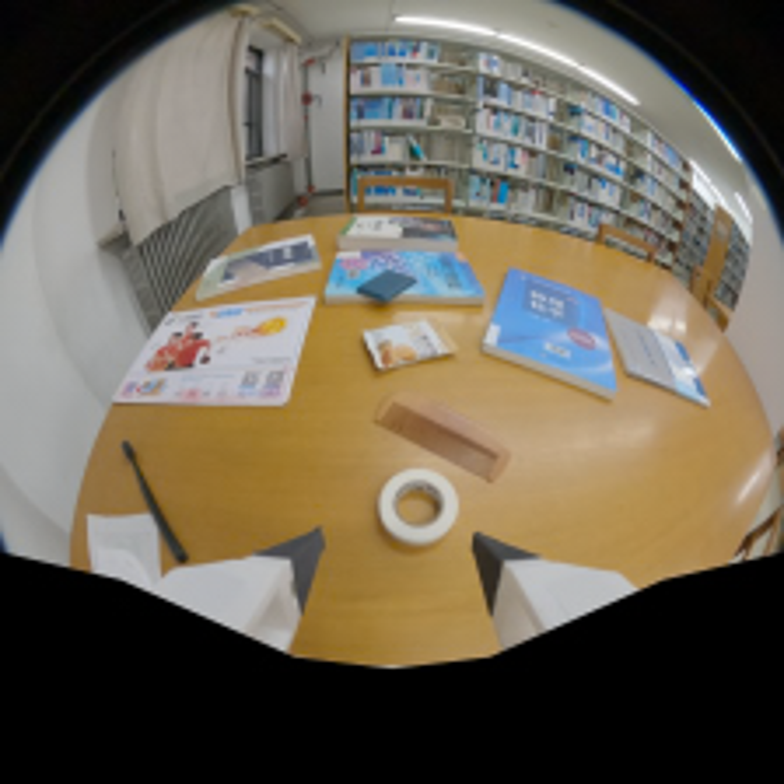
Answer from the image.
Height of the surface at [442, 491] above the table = 0.015 m.
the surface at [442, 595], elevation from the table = 0.000 m.
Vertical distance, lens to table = 0.254 m.
